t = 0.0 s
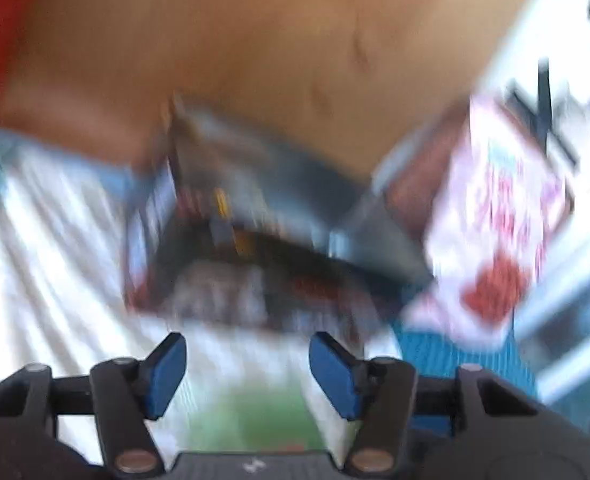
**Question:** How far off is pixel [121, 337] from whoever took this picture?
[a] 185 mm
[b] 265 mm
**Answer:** a

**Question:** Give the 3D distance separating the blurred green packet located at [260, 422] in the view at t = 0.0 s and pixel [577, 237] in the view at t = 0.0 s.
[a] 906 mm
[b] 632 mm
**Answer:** b

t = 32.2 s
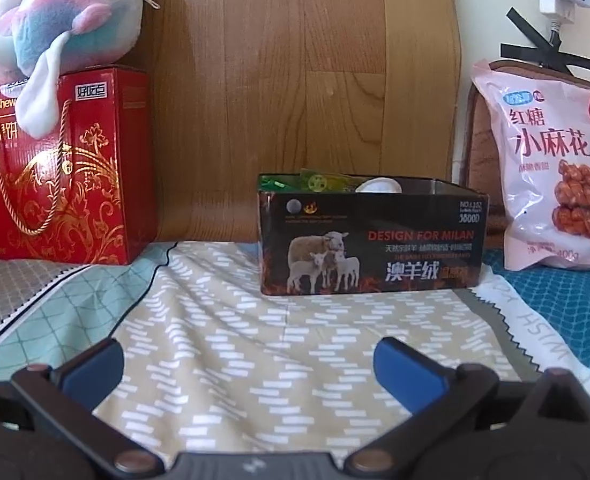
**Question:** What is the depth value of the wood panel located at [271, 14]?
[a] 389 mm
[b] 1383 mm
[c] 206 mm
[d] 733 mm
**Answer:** a

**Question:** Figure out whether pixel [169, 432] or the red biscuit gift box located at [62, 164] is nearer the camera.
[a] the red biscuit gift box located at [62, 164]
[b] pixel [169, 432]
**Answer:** b

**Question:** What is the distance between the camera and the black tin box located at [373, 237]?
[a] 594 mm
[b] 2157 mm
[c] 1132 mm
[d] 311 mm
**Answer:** d

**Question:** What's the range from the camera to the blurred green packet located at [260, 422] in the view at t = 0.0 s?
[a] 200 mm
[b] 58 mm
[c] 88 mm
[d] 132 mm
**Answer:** a

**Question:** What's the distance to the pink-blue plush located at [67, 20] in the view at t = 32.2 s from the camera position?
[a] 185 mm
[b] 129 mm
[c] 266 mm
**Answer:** c

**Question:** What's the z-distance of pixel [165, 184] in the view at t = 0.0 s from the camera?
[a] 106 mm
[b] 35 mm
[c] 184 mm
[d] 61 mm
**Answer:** c

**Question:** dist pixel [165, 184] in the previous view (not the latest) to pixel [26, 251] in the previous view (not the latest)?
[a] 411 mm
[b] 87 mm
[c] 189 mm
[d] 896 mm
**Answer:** b

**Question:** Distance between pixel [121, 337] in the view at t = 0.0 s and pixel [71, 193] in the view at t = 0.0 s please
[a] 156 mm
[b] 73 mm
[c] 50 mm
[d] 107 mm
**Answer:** d

